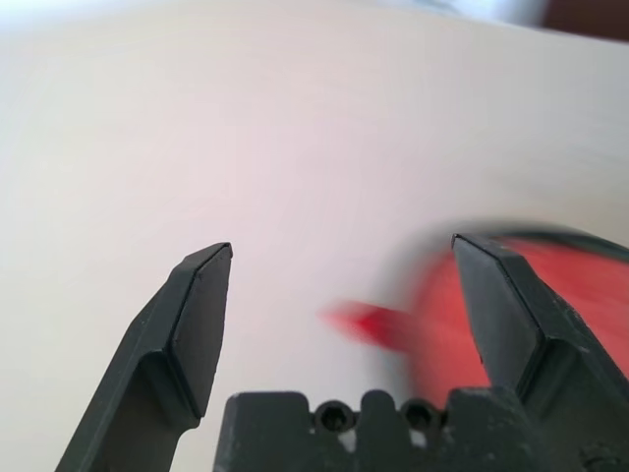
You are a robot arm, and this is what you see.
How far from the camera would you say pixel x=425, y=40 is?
59.2 cm
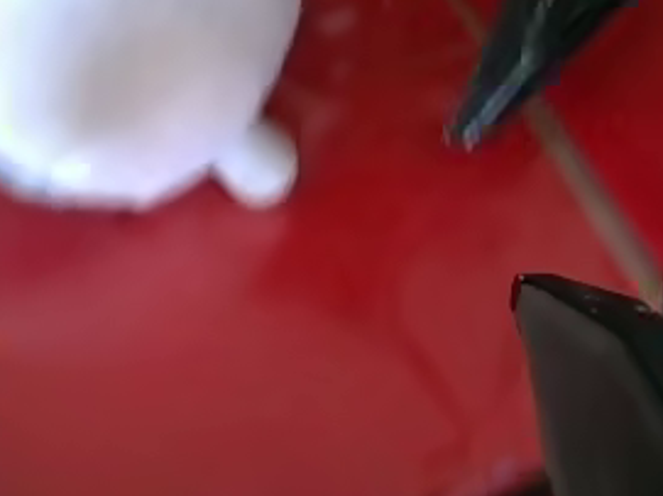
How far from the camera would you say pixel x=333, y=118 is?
22.1 cm
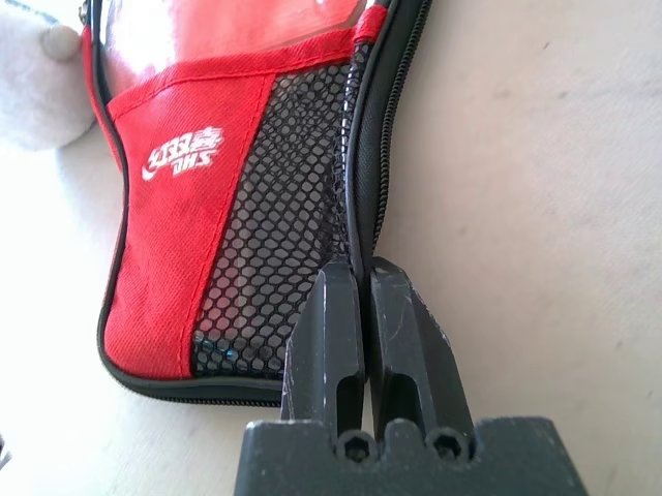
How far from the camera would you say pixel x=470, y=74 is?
13.0 cm
